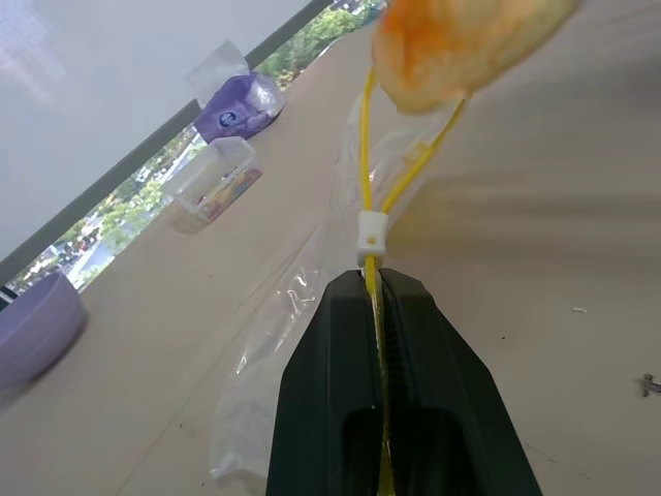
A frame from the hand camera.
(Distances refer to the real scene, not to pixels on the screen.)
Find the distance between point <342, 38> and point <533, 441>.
The distance is about 27.7 in.
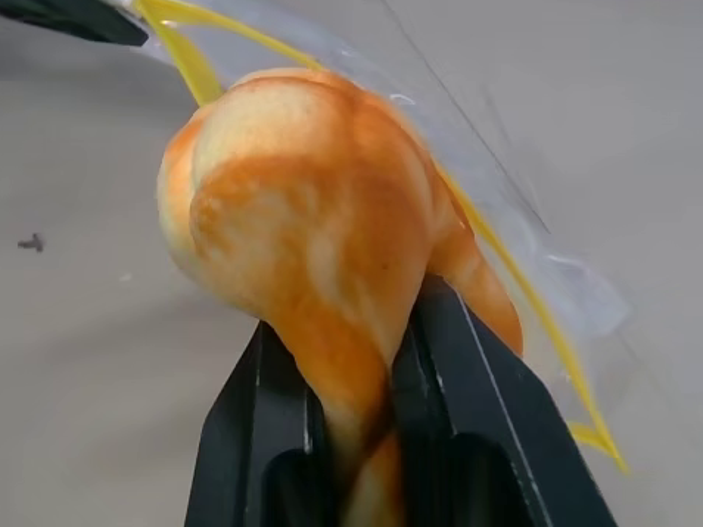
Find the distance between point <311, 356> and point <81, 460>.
The distance is about 5.4 in.
